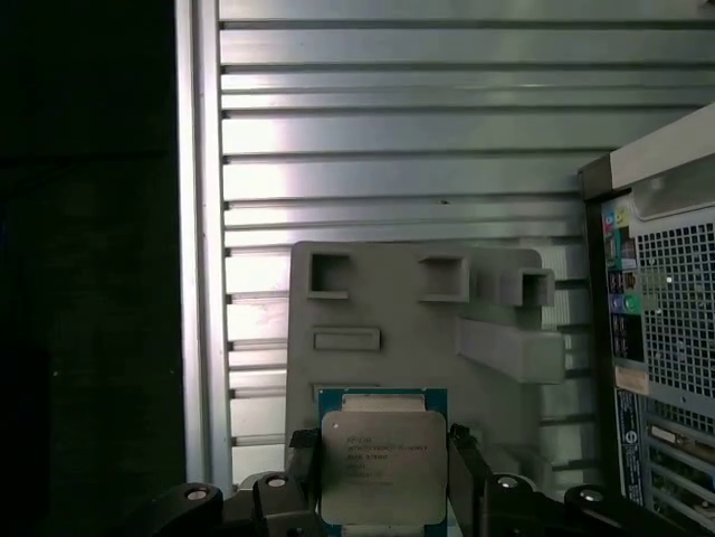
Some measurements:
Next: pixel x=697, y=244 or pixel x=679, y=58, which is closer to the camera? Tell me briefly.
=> Of pixel x=697, y=244 and pixel x=679, y=58, the camera is closer to pixel x=697, y=244.
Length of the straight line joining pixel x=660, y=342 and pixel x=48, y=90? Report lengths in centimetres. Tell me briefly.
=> A string stretched from pixel x=660, y=342 to pixel x=48, y=90 would measure 145.8 centimeters.
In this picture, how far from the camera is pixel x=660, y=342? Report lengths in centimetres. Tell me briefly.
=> Relative to the camera, pixel x=660, y=342 sits at a depth of 32.1 centimeters.
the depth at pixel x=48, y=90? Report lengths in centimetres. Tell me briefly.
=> The depth of pixel x=48, y=90 is 117.8 centimeters.
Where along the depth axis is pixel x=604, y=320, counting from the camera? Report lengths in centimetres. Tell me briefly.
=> Relative to the camera, pixel x=604, y=320 sits at a depth of 37.6 centimeters.
